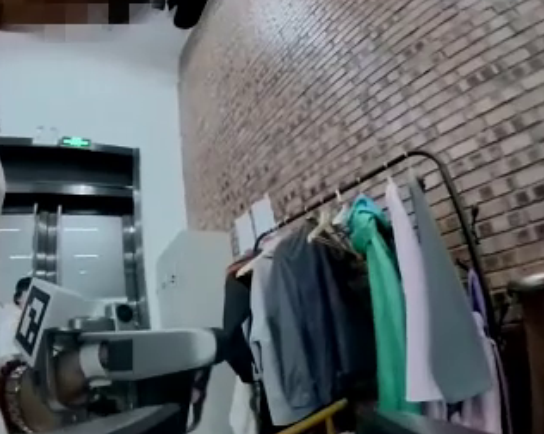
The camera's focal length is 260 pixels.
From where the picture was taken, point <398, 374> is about 53.6 cm away.
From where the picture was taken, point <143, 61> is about 349.0 cm away.
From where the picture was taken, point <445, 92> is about 93.3 cm away.
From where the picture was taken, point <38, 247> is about 202.6 cm away.
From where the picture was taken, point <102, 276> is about 228.9 cm away.
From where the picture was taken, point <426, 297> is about 51.5 cm away.
